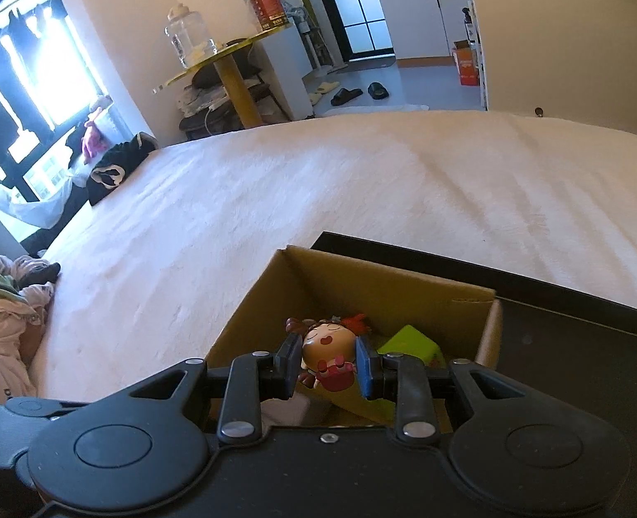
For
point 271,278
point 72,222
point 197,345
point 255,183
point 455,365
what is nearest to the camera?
point 455,365

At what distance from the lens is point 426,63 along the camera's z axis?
1.957 m

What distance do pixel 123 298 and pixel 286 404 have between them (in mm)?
375

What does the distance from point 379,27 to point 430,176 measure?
2.756 metres

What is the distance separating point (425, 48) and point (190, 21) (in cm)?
196.9

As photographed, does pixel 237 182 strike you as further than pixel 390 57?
No

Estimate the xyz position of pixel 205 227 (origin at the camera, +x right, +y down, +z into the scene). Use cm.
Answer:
(-18.0, -5.1, 46.7)

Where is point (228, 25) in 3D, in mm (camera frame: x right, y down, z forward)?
(-489, -1240, 1239)

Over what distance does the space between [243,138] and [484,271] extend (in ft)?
2.122

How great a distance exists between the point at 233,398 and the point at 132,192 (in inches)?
35.94

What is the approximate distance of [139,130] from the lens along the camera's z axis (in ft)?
4.439

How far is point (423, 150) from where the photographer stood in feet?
1.364

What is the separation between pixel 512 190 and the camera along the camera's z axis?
0.308 metres

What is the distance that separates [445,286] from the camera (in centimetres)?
15.1

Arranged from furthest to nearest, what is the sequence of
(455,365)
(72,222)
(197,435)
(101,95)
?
1. (101,95)
2. (72,222)
3. (455,365)
4. (197,435)

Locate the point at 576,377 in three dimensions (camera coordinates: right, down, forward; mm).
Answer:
(190, 86, 154)

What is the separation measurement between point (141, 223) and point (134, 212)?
4.00 inches

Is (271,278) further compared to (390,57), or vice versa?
(390,57)

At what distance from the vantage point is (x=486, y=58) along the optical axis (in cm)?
92.7

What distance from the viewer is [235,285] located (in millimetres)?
344

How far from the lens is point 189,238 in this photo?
46.0 centimetres

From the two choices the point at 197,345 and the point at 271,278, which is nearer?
the point at 271,278

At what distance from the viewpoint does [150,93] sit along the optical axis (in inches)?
49.37
